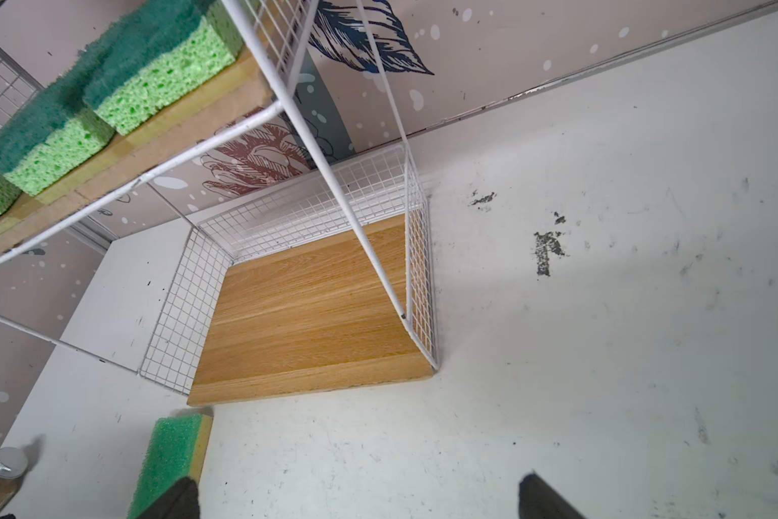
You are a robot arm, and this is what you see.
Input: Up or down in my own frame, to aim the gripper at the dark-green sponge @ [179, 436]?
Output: down
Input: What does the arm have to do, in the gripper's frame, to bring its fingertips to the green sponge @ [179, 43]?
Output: 6.4 cm left / 11.0 cm up / 9.0 cm forward
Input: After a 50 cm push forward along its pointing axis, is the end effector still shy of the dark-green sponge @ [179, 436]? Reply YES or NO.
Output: NO
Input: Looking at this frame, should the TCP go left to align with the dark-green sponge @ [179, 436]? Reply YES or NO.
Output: YES
